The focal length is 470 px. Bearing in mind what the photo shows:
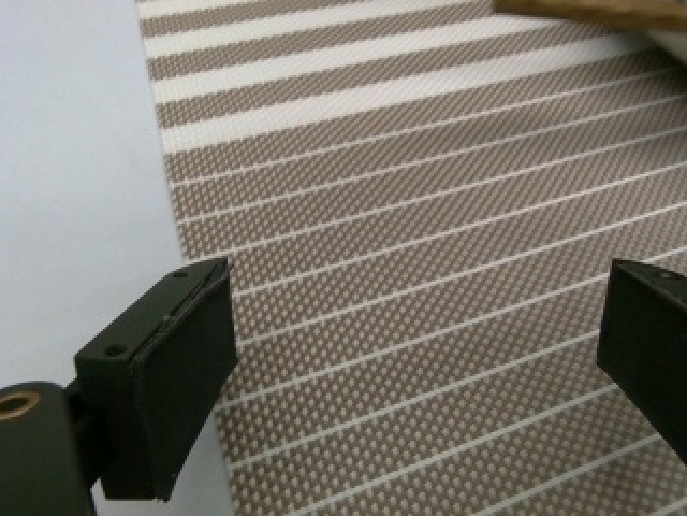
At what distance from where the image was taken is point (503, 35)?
6.65 inches

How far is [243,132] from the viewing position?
0.146m

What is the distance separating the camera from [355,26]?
171 millimetres

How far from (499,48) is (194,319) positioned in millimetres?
148

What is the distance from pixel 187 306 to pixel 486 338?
0.232 feet

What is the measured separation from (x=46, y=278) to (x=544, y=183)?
13.8cm

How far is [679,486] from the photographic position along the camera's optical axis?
3.70 inches

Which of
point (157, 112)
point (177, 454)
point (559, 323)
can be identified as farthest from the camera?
point (157, 112)

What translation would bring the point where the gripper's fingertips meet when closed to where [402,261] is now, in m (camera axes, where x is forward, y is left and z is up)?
(0.010, 0.002, 0.007)

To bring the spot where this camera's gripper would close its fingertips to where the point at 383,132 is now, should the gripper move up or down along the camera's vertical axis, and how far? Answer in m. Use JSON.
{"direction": "up", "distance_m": 0.047}

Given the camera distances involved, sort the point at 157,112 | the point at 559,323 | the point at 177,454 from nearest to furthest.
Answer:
the point at 177,454 → the point at 559,323 → the point at 157,112

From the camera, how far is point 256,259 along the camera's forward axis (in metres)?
0.124

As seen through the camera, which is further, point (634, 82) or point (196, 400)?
point (634, 82)

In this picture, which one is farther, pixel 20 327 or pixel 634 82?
pixel 634 82

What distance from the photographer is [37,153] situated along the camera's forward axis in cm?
14.3

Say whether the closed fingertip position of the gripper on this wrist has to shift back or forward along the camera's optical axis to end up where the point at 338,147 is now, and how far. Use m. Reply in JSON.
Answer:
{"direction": "forward", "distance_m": 0.030}

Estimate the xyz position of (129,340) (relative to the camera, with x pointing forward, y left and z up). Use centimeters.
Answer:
(6.3, 2.8, -1.1)

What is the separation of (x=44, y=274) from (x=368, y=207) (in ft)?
0.280

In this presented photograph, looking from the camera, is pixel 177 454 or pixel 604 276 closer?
pixel 177 454

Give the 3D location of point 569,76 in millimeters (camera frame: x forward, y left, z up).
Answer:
(157, -80, 64)

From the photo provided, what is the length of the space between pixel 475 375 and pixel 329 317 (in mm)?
38

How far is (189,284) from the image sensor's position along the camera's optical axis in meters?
0.080

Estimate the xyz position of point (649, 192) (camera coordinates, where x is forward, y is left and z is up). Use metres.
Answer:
(0.132, -0.091, 0.020)

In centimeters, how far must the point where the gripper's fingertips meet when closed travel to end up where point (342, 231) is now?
2.8

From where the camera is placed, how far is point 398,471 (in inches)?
3.86

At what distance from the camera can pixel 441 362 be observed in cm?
10.9

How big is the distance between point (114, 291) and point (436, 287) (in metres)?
0.081
